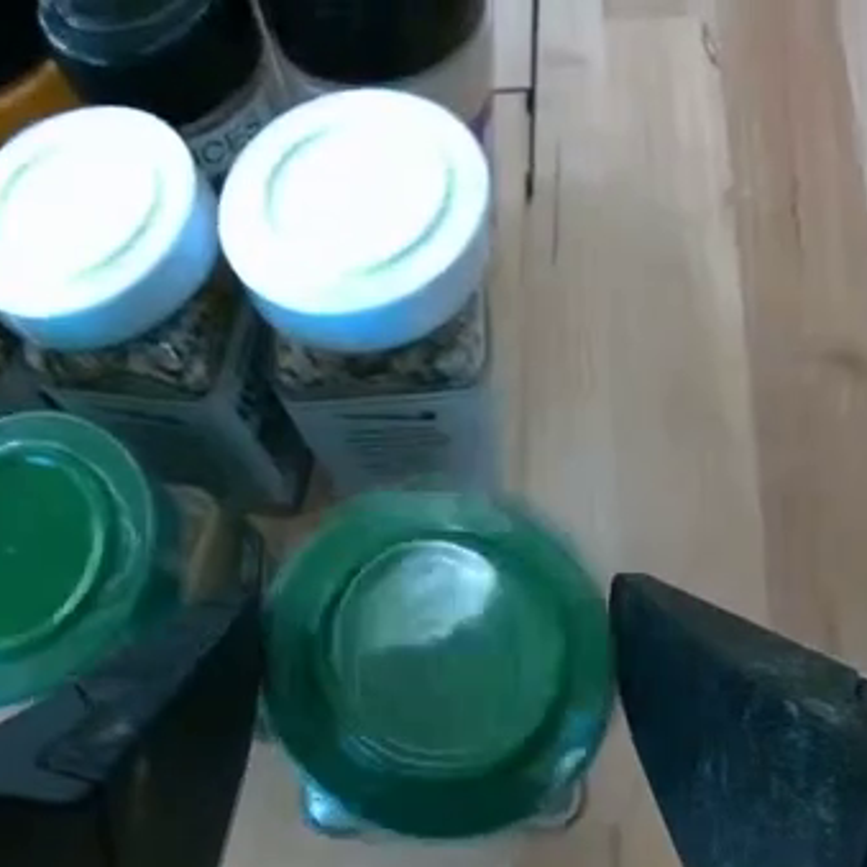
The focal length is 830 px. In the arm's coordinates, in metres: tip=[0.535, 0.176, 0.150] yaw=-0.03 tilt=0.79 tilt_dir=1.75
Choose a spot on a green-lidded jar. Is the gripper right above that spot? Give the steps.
Green-lidded jar: pixel (438, 643)
Spot straight below the gripper: (442, 612)
Error right in the image ≈ 0.000 m
Error up in the image ≈ -0.005 m
Image right, in the arm's axes = (cos(yaw), sin(yaw)) = (cos(-0.03), sin(-0.03)) = (1.000, -0.030)
Image up, in the arm's axes = (-sin(yaw), cos(yaw)) = (0.030, 1.000)
Move = error right * image right + error up * image up = 0.000 * (1.000, -0.030) + (-0.005) * (0.030, 1.000) = (0.000, -0.005) m
Goal = tip + move = (0.535, 0.176) + (0.000, -0.005) = (0.535, 0.171) m
Distance to move = sqrt(0.000^2 + (-0.005)^2) = 0.005 m
Lined up (within 0.02 m)? 0.005 < 0.02, so yes
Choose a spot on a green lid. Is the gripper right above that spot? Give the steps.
Green lid: pixel (29, 533)
Spot straight below the gripper: (442, 612)
Error right in the image ≈ -0.058 m
Error up in the image ≈ 0.014 m
Image right, in the arm's axes = (cos(yaw), sin(yaw)) = (cos(-0.03), sin(-0.03)) = (1.000, -0.030)
Image up, in the arm's axes = (-sin(yaw), cos(yaw)) = (0.030, 1.000)
Move = error right * image right + error up * image up = -0.058 * (1.000, -0.030) + 0.014 * (0.030, 1.000) = (-0.058, 0.016) m
Goal = tip + move = (0.535, 0.176) + (-0.058, 0.016) = (0.477, 0.192) m
Distance to move = sqrt((-0.058)^2 + 0.016^2) = 0.060 m
Lined up (within 0.02 m)? 0.060 >= 0.02, so no
